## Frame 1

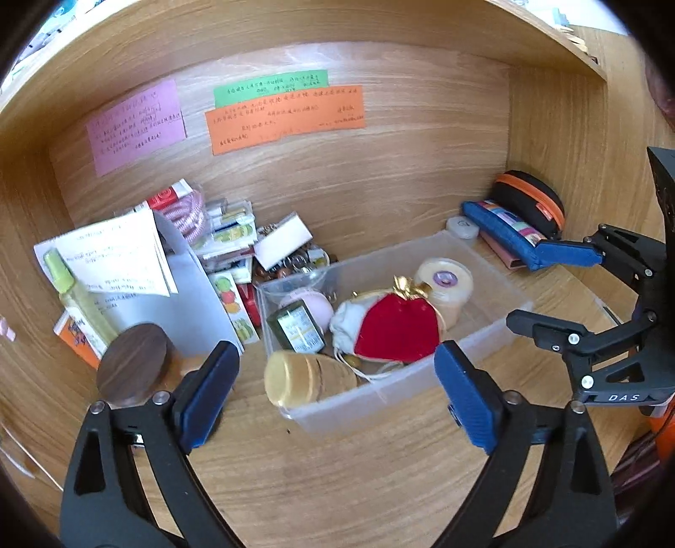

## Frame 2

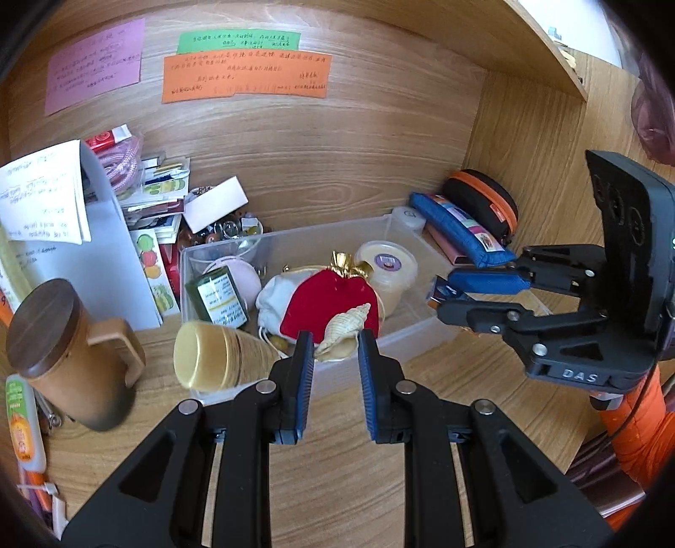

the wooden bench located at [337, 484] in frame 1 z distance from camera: 6.8 in
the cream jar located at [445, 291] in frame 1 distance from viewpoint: 10.2 in
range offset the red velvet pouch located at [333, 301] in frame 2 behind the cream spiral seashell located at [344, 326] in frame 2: 3.6 in
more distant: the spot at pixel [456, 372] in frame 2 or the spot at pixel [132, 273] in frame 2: the spot at pixel [456, 372] in frame 2
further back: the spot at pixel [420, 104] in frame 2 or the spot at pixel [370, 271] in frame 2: the spot at pixel [420, 104] in frame 2
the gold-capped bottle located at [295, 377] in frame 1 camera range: 6.5 in
